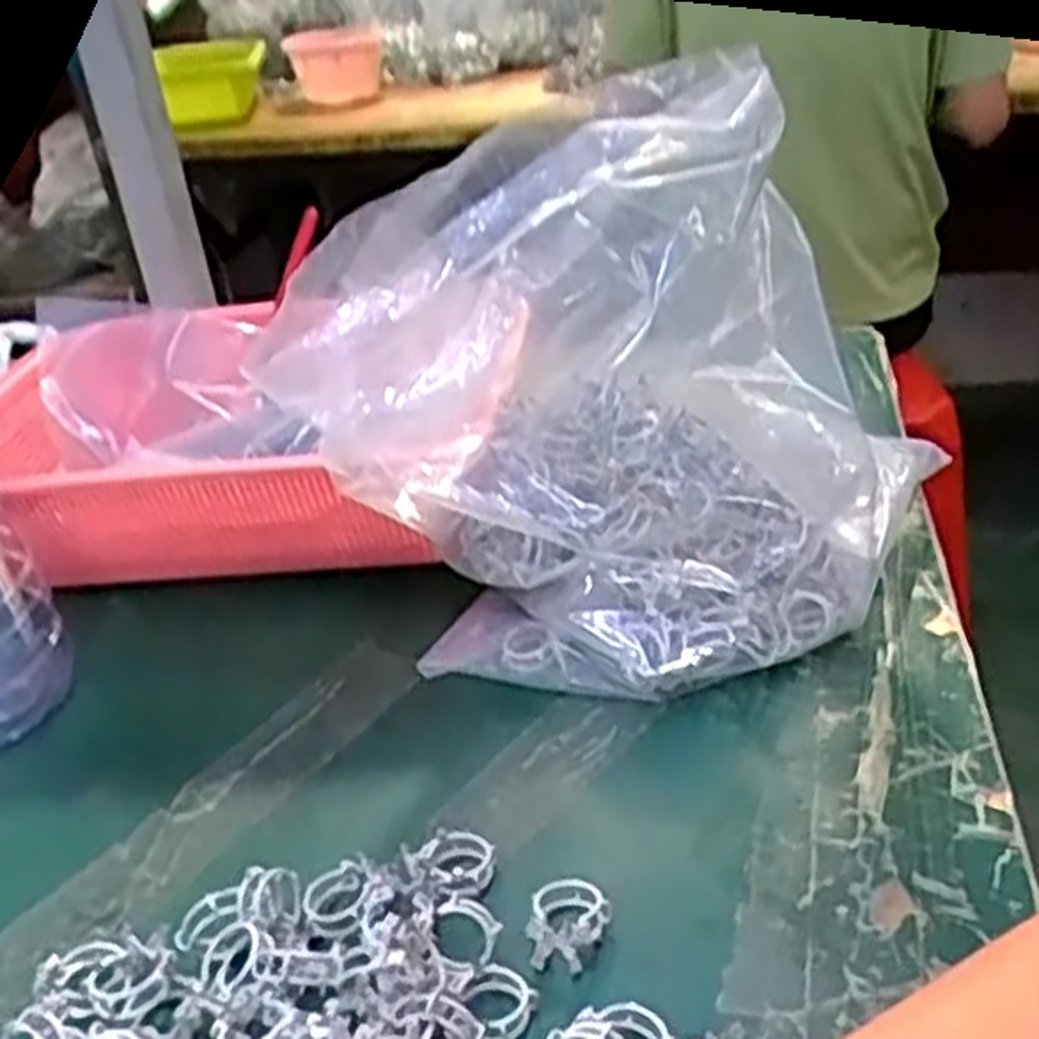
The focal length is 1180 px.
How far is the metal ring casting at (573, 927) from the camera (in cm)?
39.8
